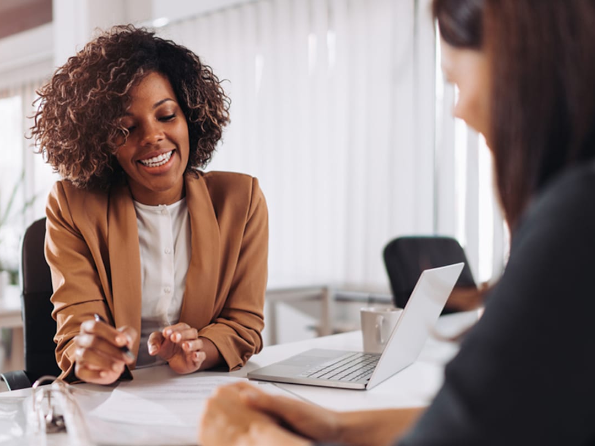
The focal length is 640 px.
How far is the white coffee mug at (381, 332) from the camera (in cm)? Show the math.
Edge pixels: (380, 306), (380, 353)
Actual size ≈ 10.0 cm
Apparent size = 353 − 306 = 47 px
Depth = focal length × actual size / apparent size = 640 × 10.0 / 47 = 136.2 cm
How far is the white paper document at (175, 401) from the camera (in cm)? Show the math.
Edge pixels: (89, 413), (243, 379)
Actual size ≈ 23.3 cm
Apparent size = √((243 − 89)² + (413 − 379)²) = 158 px
Depth = focal length × actual size / apparent size = 640 × 23.3 / 158 = 94.4 cm
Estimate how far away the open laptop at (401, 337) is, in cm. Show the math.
Edge pixels: (262, 381), (464, 265)
Actual size ≈ 41.2 cm
Apparent size = √((464 − 262)² + (381 − 265)²) = 233 px
Depth = focal length × actual size / apparent size = 640 × 41.2 / 233 = 113.2 cm
